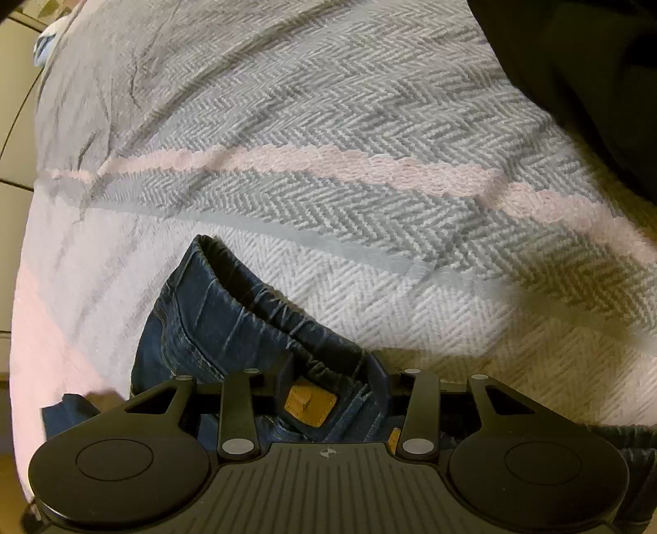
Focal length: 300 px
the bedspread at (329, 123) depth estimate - 19.5 cm.
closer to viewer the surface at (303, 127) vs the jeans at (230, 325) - The jeans at (230, 325).
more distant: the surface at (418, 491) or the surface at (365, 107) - The surface at (365, 107).
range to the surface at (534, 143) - 13.9 cm.
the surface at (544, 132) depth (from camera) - 13.6 cm.
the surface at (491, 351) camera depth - 13.7 cm.
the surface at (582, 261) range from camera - 12.1 cm.
